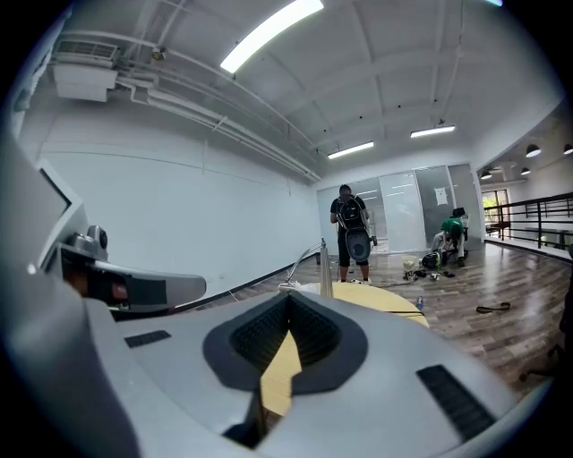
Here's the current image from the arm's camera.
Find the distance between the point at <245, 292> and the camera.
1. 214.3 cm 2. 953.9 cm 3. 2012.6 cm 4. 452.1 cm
1
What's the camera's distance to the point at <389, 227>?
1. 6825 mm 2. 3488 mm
2
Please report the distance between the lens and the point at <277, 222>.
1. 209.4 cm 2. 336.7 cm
2
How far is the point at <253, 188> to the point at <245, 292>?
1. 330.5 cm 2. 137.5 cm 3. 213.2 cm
3
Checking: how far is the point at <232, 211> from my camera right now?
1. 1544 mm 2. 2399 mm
2
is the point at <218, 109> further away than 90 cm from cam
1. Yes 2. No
1
